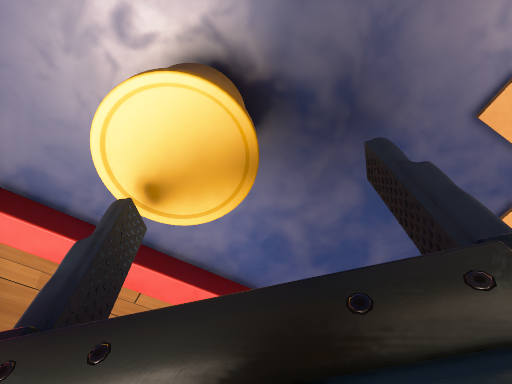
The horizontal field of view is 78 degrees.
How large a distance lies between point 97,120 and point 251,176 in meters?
0.08

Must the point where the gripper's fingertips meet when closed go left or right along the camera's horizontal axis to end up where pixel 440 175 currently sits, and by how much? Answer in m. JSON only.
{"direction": "right", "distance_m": 0.064}

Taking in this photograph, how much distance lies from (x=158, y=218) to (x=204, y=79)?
0.266 ft

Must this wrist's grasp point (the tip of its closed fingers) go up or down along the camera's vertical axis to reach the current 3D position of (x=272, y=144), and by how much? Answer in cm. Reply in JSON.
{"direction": "up", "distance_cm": 3.3}

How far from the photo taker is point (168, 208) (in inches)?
7.01

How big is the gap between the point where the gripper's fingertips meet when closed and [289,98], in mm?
93

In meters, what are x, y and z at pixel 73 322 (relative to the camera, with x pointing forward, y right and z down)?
(0.097, -0.056, 0.040)

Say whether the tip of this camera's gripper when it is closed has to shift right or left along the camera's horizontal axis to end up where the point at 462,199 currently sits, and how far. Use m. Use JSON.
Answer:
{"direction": "right", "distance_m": 0.063}

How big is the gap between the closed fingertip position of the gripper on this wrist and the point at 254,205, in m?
0.11

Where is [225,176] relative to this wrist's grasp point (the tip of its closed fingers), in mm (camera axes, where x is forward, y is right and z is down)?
(17, -13, -6)

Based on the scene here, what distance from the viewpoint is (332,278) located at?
6.3 centimetres

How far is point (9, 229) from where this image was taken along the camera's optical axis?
9.20 inches

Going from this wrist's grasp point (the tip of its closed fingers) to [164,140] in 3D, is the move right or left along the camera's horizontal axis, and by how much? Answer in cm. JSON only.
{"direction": "left", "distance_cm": 4.2}

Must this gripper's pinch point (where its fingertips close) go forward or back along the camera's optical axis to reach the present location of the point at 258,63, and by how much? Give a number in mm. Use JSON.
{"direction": "forward", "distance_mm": 53}

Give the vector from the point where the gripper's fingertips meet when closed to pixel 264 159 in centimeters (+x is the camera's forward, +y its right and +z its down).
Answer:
(8.7, 1.0, -2.2)

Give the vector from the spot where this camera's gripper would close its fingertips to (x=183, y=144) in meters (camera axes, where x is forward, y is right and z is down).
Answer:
(0.007, -0.033, -0.022)

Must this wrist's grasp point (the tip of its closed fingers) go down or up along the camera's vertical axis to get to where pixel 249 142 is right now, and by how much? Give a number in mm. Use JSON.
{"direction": "up", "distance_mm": 22}

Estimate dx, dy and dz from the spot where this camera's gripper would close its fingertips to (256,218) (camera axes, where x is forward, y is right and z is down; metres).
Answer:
(0.114, 0.004, 0.024)

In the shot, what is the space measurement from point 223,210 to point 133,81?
78mm

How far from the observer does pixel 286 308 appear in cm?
6.0
